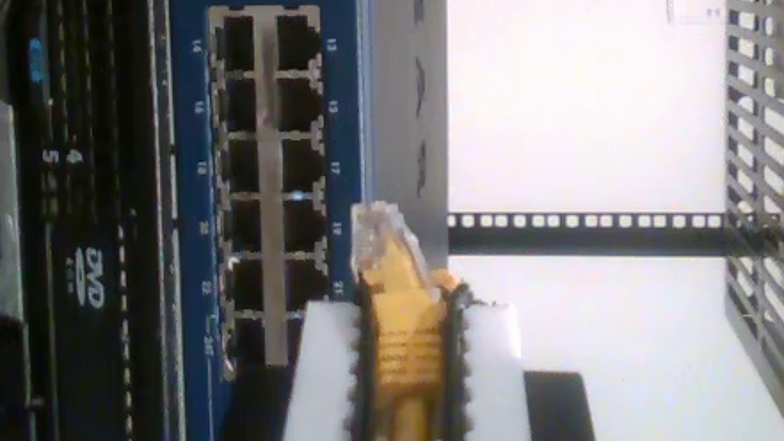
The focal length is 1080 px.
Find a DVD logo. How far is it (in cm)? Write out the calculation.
Position in the image: (89, 258)
Edges: (89, 248), (89, 304)
Apparent size = 304 - 248 = 56 px
Real size ≈ 1.3 cm
Distance from the camera = focal length * real size / apparent size = 1080 * 1.3 / 56 = 25.1 cm
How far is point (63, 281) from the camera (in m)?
0.244
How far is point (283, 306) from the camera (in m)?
0.251
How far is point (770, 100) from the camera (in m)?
0.525
